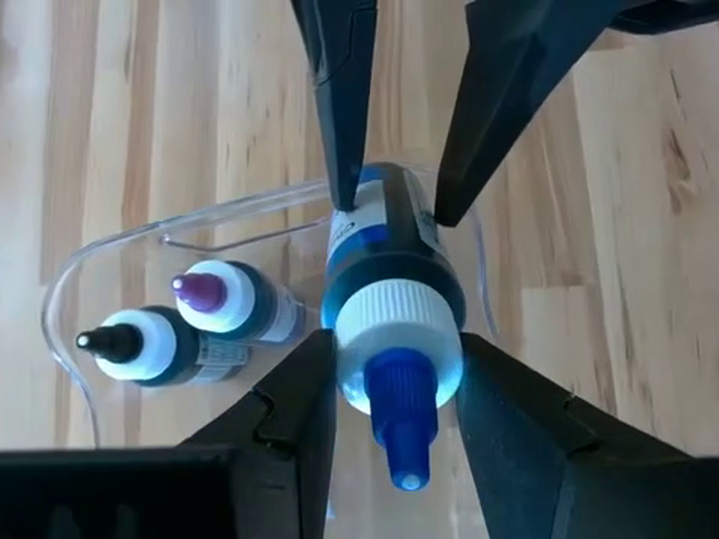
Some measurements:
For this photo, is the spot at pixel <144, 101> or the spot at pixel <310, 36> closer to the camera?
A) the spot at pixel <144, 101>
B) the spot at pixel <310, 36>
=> B
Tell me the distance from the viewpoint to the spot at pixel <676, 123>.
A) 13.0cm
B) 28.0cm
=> B
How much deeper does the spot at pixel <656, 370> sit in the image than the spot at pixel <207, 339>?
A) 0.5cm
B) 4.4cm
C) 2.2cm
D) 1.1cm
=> B
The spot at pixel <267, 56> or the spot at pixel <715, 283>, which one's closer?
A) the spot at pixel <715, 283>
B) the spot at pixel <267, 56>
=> A
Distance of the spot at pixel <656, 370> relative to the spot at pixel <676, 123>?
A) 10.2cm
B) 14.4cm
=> B
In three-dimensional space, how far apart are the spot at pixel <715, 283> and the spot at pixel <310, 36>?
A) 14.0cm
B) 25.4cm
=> B
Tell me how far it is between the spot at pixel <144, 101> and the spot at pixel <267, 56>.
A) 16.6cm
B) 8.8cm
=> B
